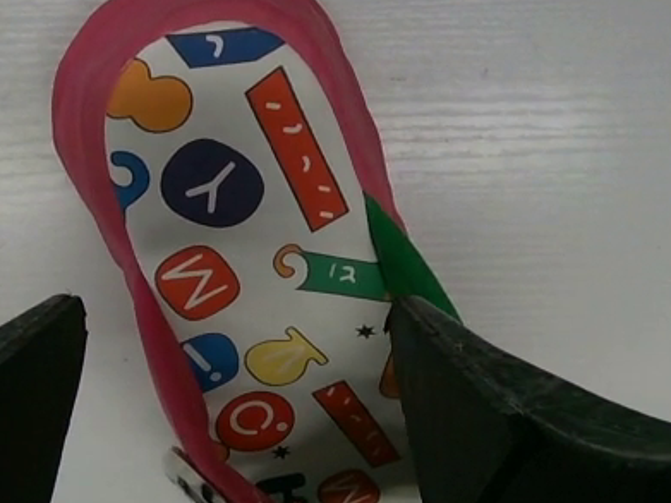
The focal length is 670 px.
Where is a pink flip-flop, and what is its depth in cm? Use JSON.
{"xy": [217, 139], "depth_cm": 17.0}
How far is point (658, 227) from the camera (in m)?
0.238
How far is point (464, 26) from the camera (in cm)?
20.0
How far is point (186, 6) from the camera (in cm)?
16.1
